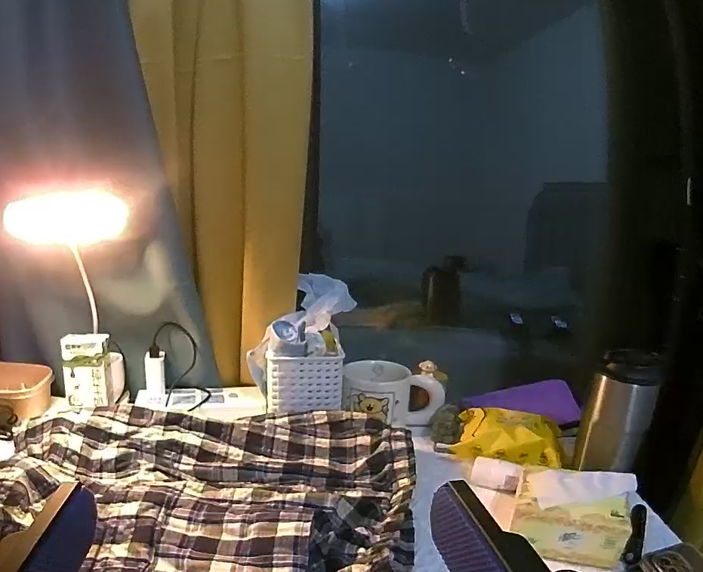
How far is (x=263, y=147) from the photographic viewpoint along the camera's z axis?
547 millimetres

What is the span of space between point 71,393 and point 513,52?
2.913 feet

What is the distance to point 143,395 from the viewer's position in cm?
61.5

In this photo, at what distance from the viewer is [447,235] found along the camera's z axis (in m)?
0.734

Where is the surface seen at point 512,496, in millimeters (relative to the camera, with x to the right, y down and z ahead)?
(178, 209, 430)

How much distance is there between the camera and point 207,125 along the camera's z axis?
21.78 inches

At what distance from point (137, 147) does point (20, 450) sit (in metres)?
0.406

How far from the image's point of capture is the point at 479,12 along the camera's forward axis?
2.202 ft

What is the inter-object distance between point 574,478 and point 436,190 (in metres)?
0.486

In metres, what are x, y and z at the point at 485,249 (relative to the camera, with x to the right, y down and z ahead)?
(0.222, -0.063, 0.744)

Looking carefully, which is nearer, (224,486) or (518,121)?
(224,486)

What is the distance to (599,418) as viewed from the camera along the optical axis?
40.8cm

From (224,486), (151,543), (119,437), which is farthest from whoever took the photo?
(119,437)

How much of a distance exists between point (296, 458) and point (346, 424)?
7.2cm

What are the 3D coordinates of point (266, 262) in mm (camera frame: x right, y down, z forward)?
(-112, -32, 613)

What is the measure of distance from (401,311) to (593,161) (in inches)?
17.26

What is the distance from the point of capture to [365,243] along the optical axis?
0.719m

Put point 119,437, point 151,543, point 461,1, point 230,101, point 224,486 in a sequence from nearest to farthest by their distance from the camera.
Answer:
1. point 151,543
2. point 224,486
3. point 119,437
4. point 230,101
5. point 461,1

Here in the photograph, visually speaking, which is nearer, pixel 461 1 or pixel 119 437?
pixel 119 437

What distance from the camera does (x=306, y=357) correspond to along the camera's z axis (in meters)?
0.565

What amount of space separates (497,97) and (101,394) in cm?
77.5

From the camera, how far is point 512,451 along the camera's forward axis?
1.513ft

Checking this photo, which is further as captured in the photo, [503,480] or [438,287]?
[438,287]
